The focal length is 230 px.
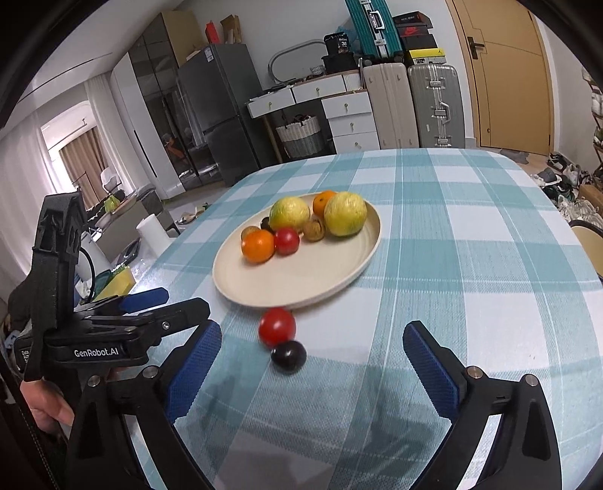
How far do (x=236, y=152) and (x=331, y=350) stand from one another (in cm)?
215.1

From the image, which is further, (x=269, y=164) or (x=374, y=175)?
(x=269, y=164)

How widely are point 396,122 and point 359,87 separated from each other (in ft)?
1.190

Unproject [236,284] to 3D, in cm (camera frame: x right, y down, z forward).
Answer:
(-8.4, 2.6, 24.7)

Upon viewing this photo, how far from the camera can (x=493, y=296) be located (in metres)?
0.151

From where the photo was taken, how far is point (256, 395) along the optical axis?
0.152 meters

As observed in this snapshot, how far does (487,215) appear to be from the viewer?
225 millimetres

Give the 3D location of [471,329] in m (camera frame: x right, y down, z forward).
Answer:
(0.120, 0.052, 0.139)

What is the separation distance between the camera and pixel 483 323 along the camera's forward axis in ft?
0.455

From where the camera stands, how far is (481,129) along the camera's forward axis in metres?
1.377

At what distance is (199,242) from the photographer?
0.376m

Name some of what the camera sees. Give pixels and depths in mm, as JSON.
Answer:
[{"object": "dark plum", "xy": [288, 356], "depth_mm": 148}, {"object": "cream plate", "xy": [312, 279], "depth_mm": 226}, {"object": "loose red tomato", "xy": [276, 326], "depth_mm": 165}]

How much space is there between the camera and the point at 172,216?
2201 mm

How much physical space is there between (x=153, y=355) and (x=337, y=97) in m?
1.719

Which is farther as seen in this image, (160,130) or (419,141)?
(160,130)

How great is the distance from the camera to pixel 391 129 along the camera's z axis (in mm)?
1362

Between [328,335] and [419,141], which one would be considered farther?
[419,141]

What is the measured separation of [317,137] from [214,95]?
1.017 meters
